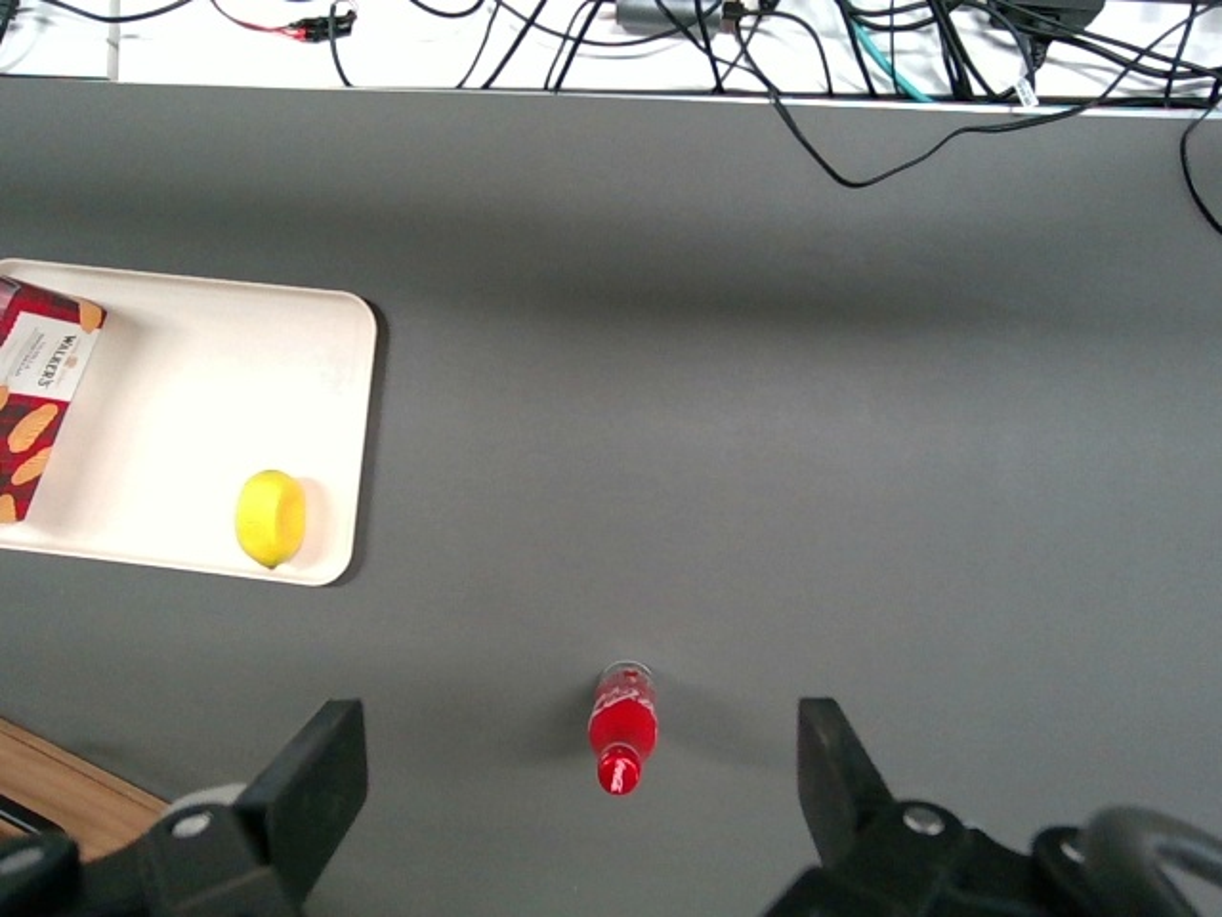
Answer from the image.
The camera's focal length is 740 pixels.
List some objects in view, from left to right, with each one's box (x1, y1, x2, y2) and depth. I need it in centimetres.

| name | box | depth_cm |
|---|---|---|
| white tray | [0, 260, 376, 586] | 68.2 |
| red cookie box | [0, 277, 105, 523] | 63.7 |
| yellow lemon | [235, 470, 306, 569] | 62.8 |
| red soda bottle | [588, 661, 657, 795] | 52.2 |

